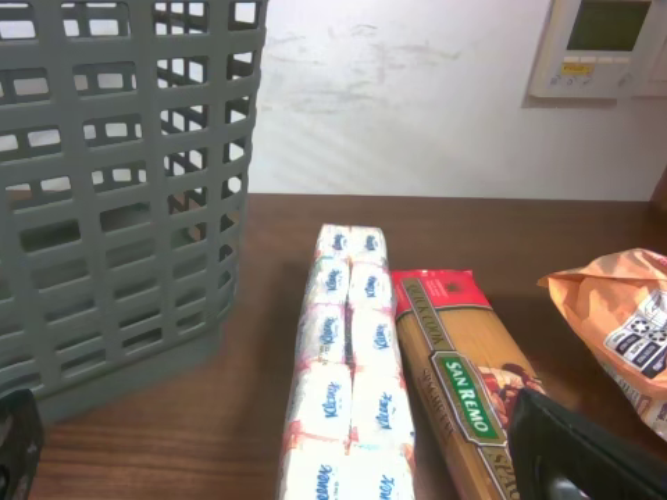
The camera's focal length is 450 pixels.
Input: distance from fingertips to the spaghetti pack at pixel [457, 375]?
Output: 23.6 cm.
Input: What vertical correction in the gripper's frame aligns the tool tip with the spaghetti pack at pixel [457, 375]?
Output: Down by 12.7 cm.
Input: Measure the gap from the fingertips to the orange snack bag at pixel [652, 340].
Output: 30.6 cm.
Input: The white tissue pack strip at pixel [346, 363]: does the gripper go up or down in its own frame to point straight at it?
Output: Down.
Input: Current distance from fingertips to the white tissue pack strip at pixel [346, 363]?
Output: 16.6 cm.
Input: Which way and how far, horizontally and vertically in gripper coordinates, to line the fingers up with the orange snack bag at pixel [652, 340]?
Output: Right by 23.7 cm, then down by 10.1 cm.
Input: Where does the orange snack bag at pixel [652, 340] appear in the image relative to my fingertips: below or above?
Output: Above.
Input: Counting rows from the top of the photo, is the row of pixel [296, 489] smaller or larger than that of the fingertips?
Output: Larger.
